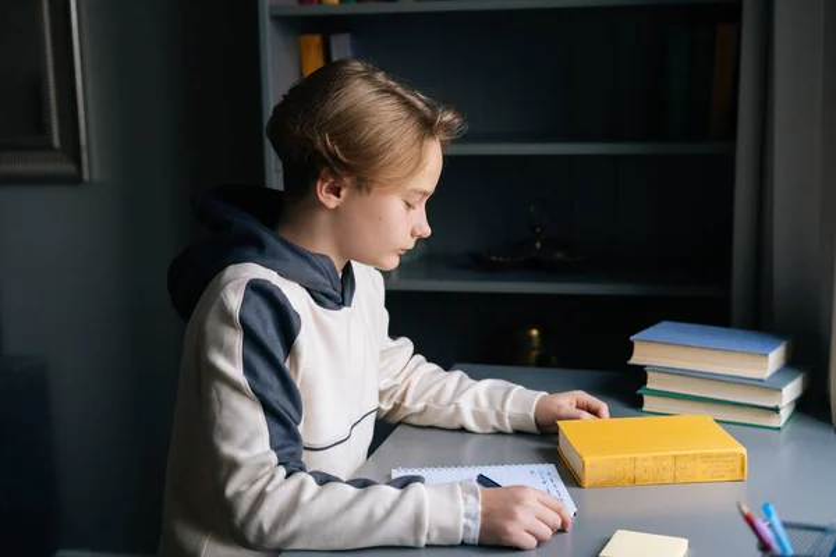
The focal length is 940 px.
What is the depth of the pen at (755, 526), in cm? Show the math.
Edges: (742, 502), (772, 552)
Physical span across the line of sight ≈ 4.2 cm
Apparent span = √((772 - 742)² + (552 - 502)²) = 58 px
Distance = focal length × physical span / apparent span = 940 × 4.2 / 58 = 68.1 cm
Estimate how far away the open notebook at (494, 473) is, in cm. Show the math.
Edges: (392, 469), (576, 507)
Physical span across the line of sight ≈ 25.2 cm
Apparent span = √((576 - 392)² + (507 - 469)²) = 188 px
Distance = focal length × physical span / apparent span = 940 × 25.2 / 188 = 126.0 cm
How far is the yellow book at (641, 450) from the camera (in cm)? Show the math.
Edges: (559, 455), (744, 447)
Physical span across the line of sight ≈ 24.0 cm
Apparent span = √((744 - 559)² + (455 - 447)²) = 185 px
Distance = focal length × physical span / apparent span = 940 × 24.0 / 185 = 121.9 cm
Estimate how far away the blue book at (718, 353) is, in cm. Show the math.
Edges: (630, 340), (787, 358)
Physical span across the line of sight ≈ 26.2 cm
Apparent span = √((787 - 630)² + (358 - 340)²) = 158 px
Distance = focal length × physical span / apparent span = 940 × 26.2 / 158 = 155.9 cm
